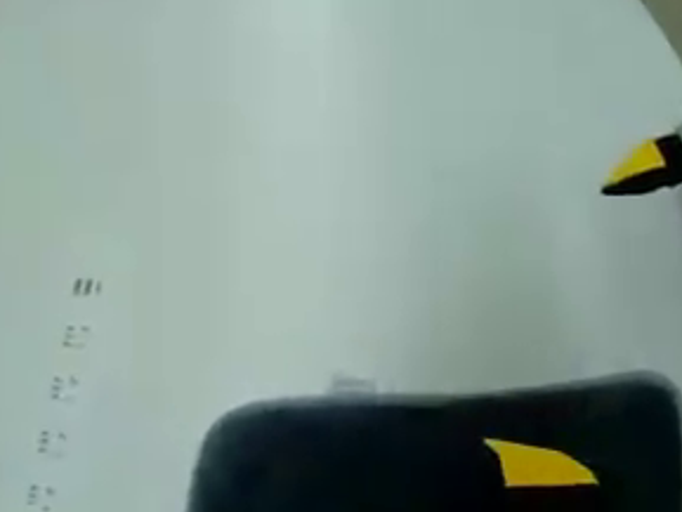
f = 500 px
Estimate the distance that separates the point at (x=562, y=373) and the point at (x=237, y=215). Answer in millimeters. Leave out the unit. 265
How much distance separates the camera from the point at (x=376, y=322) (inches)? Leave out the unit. 13.0
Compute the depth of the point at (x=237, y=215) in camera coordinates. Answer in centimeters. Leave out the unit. 37.6
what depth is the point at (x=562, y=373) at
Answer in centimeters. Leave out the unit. 30.6
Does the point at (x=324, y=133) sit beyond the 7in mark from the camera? Yes
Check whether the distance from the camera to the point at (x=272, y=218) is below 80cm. Yes
